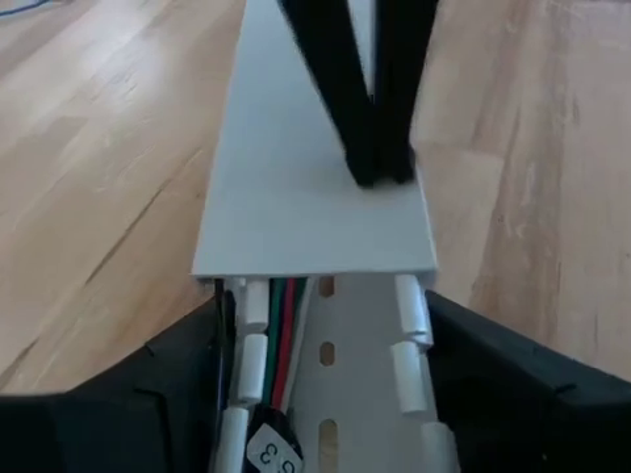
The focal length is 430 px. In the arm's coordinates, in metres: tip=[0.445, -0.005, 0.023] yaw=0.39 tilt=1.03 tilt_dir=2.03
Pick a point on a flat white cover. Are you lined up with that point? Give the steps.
Flat white cover: pixel (316, 158)
Spot straight below the gripper: (332, 315)
Error right in the picture ~ -0.001 m
Error up in the picture ~ 0.027 m
Picture right, in the arm's axes = (cos(yaw), sin(yaw)) = (cos(0.39), sin(0.39)) = (0.925, 0.380)
Picture up, in the arm's axes = (-sin(yaw), cos(yaw)) = (-0.380, 0.925)
Move = error right * picture right + error up * picture up = -0.001 * (0.925, 0.380) + 0.027 * (-0.380, 0.925) = (-0.011, 0.025) m
Target = tip + move = (0.445, -0.005) + (-0.011, 0.025) = (0.434, 0.020) m
Length of the move = sqrt((-0.011)**2 + 0.025**2) = 0.027 m
Lined up (within 0.02 m)? 0.027 >= 0.02, so no
